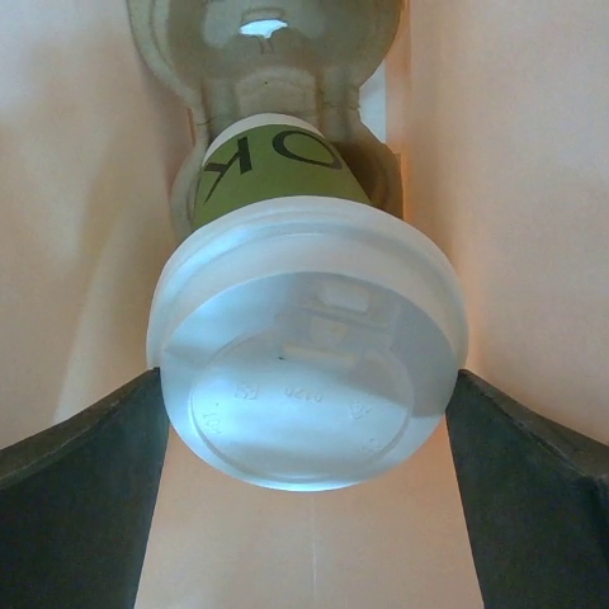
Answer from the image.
Prompt: Grasp planning: width of the round white plastic lid at (x=310, y=329)? Report lengths in mm. Return JSON.
Response: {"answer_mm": 79}

Prompt: What's the range from the camera to the round white plastic lid at (x=310, y=329)? Report lengths in mm. Return JSON.
Response: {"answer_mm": 129}

